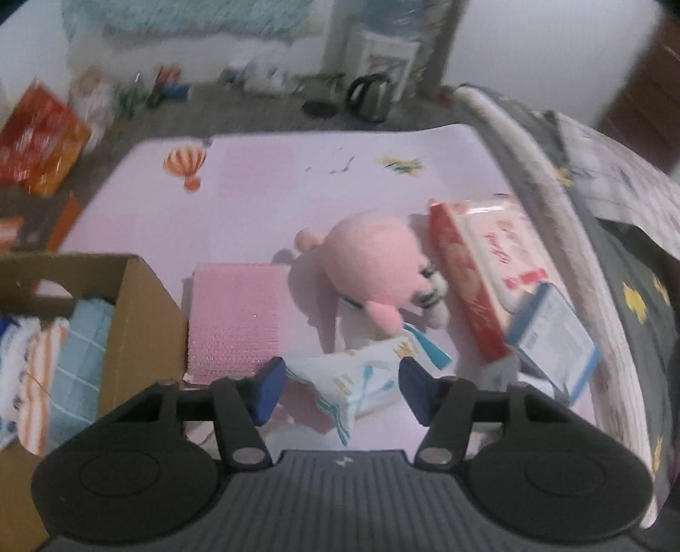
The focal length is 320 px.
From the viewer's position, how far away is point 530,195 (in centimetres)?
37.9

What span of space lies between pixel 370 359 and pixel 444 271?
158mm

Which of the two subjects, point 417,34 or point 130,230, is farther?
point 417,34

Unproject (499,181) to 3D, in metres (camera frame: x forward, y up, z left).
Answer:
(0.407, 0.158, -0.228)

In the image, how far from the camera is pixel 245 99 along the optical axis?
3.985 feet

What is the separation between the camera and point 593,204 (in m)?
0.39

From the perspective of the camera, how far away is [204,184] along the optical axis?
0.34m

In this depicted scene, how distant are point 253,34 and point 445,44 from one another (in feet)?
3.07

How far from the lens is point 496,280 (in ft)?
0.91

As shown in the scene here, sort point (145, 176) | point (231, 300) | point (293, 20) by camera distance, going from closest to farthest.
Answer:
point (231, 300) < point (145, 176) < point (293, 20)

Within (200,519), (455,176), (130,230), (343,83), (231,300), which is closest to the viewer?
(200,519)

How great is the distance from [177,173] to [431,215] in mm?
318

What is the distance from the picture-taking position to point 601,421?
26.6 centimetres

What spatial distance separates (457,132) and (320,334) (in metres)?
0.40

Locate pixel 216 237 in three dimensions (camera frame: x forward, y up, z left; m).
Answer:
(0.309, 0.053, 0.132)

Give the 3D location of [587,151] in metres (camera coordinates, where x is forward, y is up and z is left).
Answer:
(0.439, 0.267, -0.476)

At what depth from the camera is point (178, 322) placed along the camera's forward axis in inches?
8.55

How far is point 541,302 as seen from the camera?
24.0 cm

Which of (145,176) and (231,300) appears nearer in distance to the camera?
(231,300)

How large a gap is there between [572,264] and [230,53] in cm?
163.2

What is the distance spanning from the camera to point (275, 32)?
1123 mm

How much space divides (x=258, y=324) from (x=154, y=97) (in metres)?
1.54
